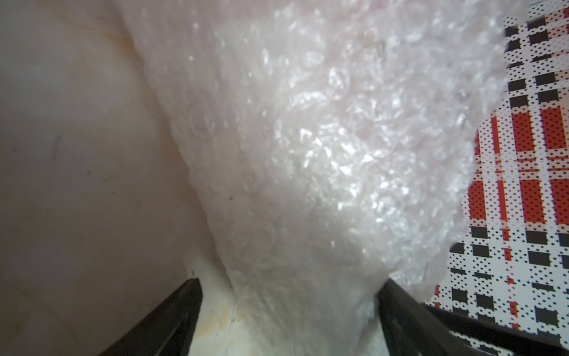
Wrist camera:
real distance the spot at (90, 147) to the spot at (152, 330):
65 mm
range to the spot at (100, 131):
78 mm
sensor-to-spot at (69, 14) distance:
72 mm
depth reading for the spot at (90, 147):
76 mm
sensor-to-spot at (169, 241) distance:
95 mm
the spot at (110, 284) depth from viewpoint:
79 mm
